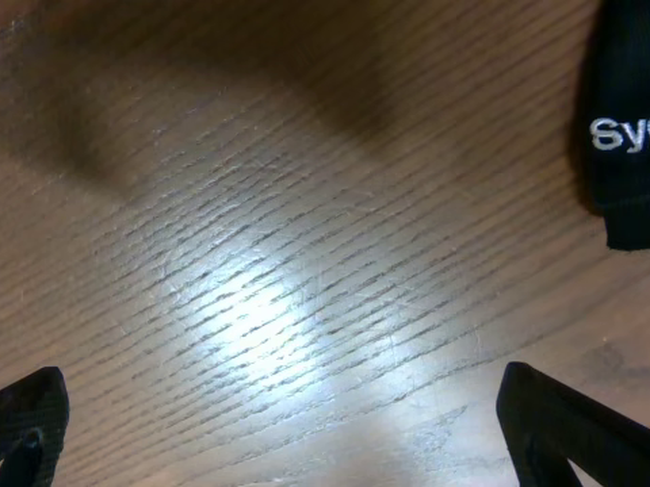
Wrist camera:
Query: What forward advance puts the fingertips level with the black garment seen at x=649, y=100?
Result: That'd be 55 millimetres.
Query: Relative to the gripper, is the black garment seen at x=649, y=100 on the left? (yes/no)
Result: no
